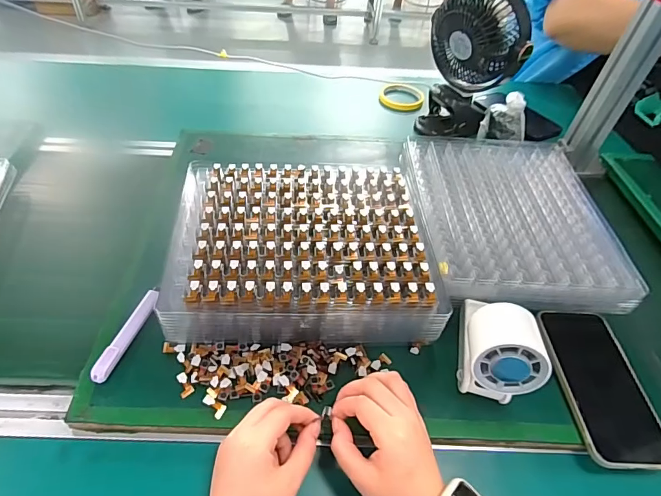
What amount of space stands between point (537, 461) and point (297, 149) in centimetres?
53.8

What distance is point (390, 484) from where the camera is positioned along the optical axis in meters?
0.32

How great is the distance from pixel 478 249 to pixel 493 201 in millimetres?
100

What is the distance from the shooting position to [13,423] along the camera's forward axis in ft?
1.24

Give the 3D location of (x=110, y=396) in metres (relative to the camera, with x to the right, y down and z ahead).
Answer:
(-0.213, 0.144, 0.386)

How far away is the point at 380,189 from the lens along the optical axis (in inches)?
20.65

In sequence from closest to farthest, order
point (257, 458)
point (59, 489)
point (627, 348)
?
point (257, 458)
point (627, 348)
point (59, 489)

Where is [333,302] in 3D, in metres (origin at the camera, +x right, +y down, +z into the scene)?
(0.002, 0.054, 0.405)

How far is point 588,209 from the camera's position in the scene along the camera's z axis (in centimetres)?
58.7

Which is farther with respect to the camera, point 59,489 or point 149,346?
point 59,489

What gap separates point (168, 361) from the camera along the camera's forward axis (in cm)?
41.0

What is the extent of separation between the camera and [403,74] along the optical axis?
2398 mm

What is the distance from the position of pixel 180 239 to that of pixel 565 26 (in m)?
0.88

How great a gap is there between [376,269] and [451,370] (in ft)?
0.43

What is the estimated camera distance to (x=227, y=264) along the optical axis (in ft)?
1.37

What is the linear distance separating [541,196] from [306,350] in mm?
403

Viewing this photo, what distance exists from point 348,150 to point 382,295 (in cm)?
38.5

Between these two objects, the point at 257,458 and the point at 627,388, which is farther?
the point at 627,388

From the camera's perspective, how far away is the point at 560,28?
0.89 meters

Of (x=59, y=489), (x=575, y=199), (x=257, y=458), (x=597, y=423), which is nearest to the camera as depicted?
(x=257, y=458)

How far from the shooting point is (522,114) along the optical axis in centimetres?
76.4

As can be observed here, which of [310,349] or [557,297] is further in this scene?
[557,297]

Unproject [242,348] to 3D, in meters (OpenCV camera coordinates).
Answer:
(-0.091, 0.103, 0.420)
